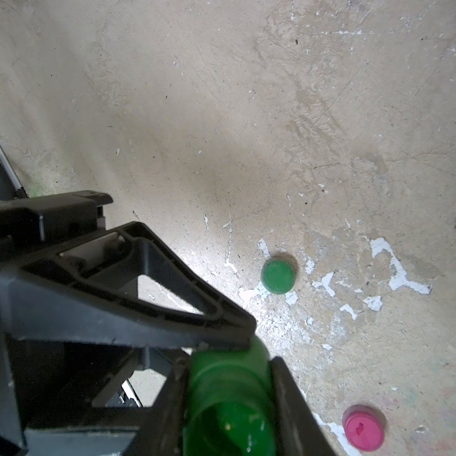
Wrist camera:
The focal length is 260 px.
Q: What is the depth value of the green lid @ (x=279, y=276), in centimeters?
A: It's about 24.7 cm away.
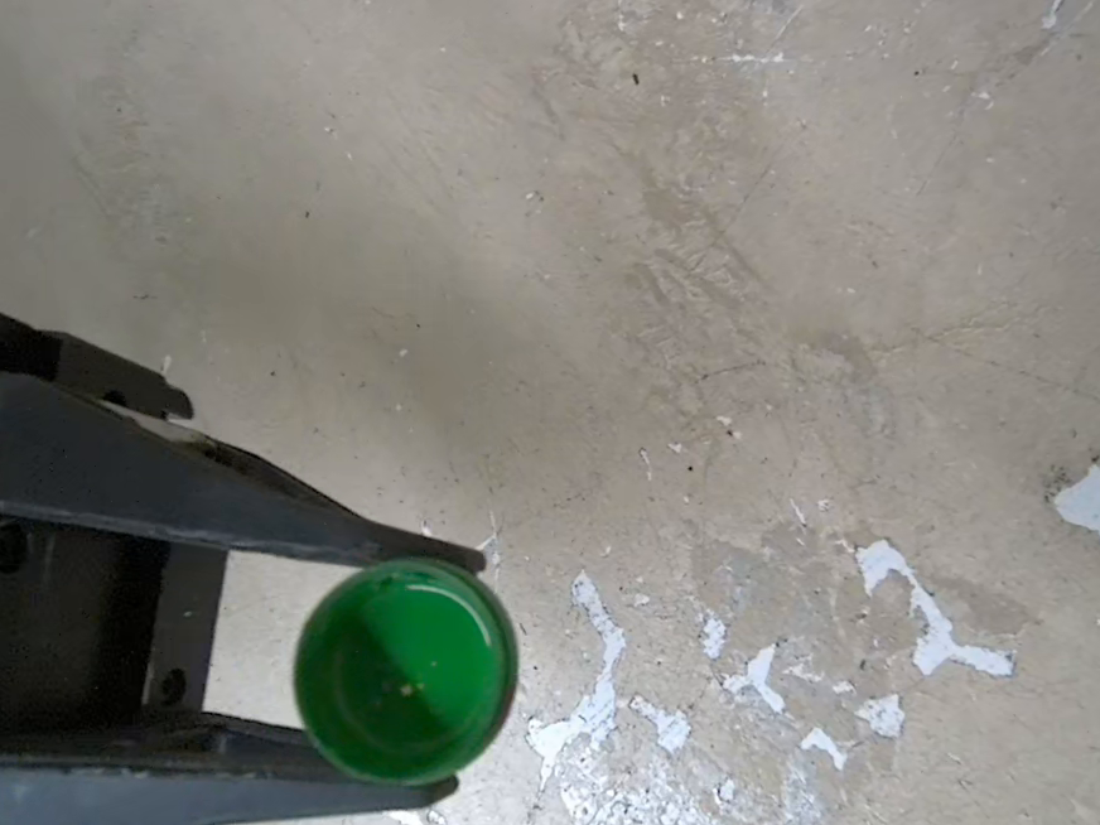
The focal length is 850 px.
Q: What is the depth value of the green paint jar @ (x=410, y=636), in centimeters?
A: It's about 12.6 cm away.
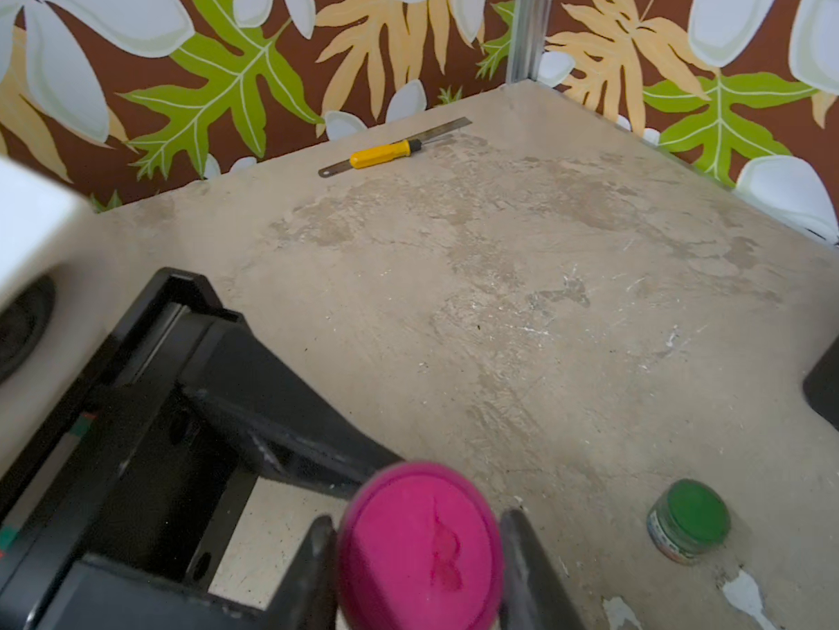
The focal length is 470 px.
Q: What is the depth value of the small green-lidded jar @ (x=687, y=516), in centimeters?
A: It's about 25.6 cm away.
